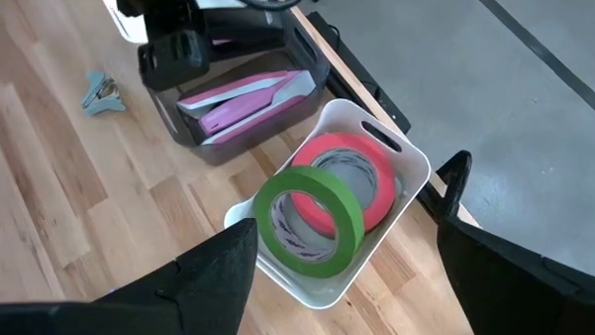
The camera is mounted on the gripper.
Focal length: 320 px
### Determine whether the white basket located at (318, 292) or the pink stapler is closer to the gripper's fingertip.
The white basket

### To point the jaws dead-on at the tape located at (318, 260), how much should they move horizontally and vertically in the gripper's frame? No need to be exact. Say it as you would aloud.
Left by sixteen millimetres, then down by one hundred fifty millimetres

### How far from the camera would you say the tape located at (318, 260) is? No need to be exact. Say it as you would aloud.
Three hundred forty-five millimetres

